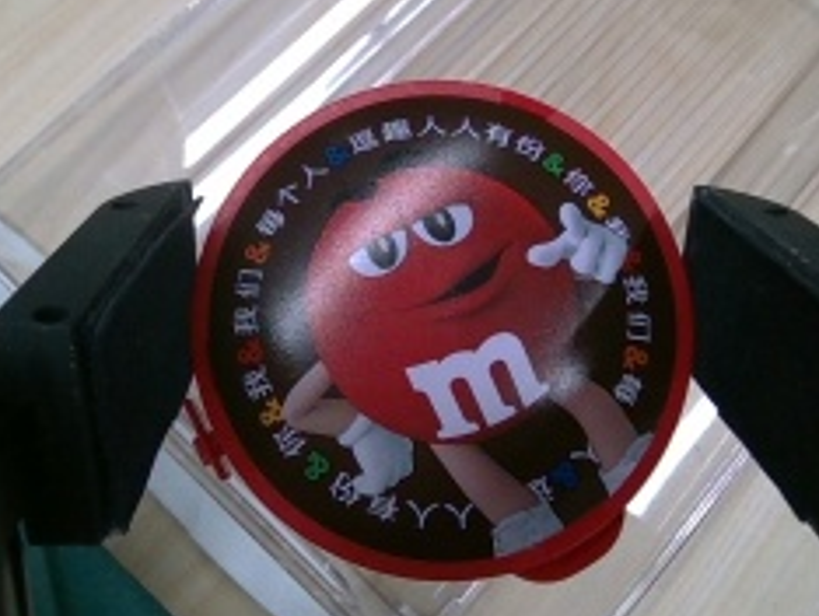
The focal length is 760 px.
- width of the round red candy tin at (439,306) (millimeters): 60
